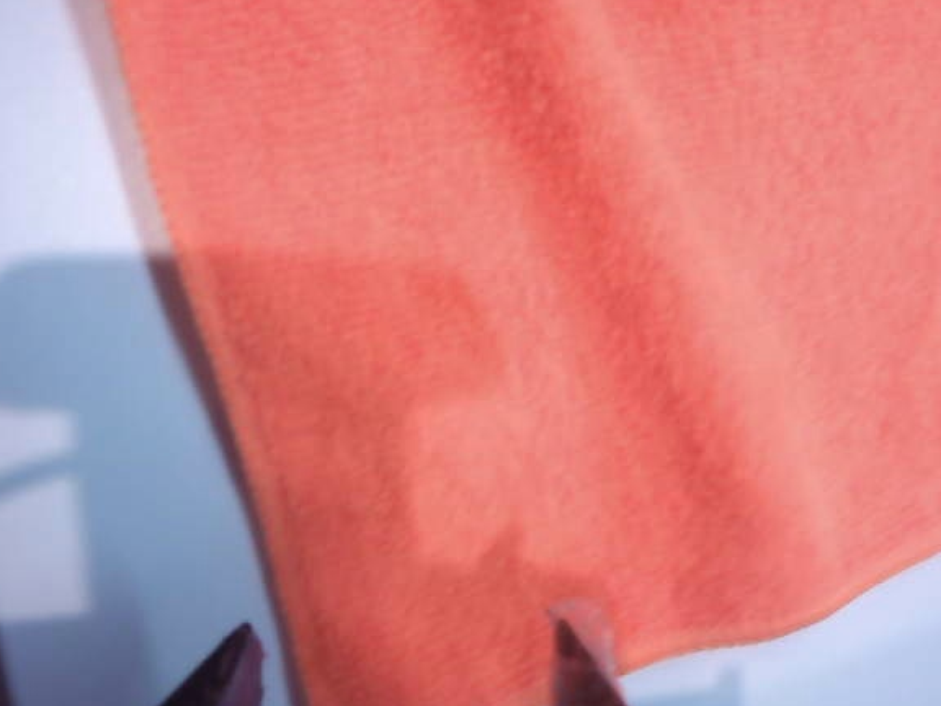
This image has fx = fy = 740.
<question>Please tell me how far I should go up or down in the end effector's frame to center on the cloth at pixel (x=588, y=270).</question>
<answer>The gripper should go 0.02 metres up.</answer>
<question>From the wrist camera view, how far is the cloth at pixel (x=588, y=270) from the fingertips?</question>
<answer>0.07 metres in a straight line.</answer>
